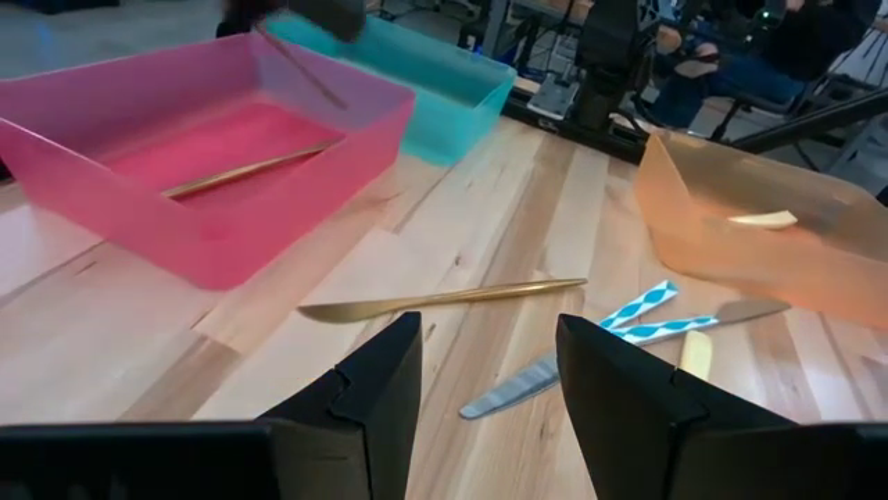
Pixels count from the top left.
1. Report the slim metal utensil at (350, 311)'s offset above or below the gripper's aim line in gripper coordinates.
0.078 m down
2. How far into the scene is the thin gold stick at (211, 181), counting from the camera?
0.349 m
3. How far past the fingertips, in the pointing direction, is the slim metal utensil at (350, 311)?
0.163 m
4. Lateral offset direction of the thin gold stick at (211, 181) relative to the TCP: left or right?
left
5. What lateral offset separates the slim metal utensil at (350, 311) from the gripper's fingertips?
0.074 m left
